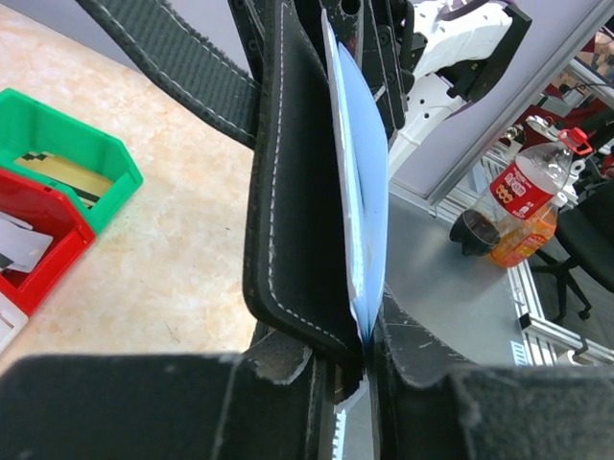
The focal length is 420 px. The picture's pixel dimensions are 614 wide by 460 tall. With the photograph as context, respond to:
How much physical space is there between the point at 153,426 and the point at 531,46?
889 mm

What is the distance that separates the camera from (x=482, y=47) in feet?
1.422

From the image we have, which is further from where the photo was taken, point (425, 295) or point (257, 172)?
point (425, 295)

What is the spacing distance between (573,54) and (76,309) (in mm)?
881

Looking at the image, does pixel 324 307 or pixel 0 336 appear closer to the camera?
pixel 324 307

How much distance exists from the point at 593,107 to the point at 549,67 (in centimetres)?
45.9

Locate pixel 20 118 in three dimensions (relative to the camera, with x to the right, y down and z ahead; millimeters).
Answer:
(-364, -143, 568)

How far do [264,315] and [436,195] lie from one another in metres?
0.938

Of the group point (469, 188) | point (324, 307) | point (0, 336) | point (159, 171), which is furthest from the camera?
point (469, 188)

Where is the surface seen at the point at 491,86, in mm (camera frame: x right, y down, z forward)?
(232, -181, 498)

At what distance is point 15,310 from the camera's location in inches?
16.96

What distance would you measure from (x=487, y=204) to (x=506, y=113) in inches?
7.47

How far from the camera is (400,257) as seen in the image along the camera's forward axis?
0.795 m

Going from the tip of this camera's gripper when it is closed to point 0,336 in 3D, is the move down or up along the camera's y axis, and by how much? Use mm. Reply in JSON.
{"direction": "down", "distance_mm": 81}

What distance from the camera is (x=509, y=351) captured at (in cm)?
75.2

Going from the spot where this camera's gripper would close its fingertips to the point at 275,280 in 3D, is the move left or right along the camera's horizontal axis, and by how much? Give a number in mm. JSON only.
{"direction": "left", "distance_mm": 22}

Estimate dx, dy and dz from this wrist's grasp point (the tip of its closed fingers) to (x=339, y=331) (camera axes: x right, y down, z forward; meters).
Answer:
(-0.009, 0.002, -0.060)

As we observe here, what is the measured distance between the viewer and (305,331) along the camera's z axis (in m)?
0.082

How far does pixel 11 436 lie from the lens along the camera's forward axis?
32 mm

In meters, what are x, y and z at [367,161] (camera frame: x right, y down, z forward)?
(0.016, -0.018, 0.108)

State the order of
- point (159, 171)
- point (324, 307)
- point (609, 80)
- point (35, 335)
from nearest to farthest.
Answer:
point (324, 307), point (35, 335), point (159, 171), point (609, 80)

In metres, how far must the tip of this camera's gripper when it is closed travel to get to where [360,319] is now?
0.058

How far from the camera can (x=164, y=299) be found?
54.7 cm

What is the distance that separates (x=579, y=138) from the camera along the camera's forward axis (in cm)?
68.8

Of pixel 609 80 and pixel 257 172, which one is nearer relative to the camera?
pixel 257 172

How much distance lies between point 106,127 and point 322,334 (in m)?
0.717

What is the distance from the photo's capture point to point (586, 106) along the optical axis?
104.8cm
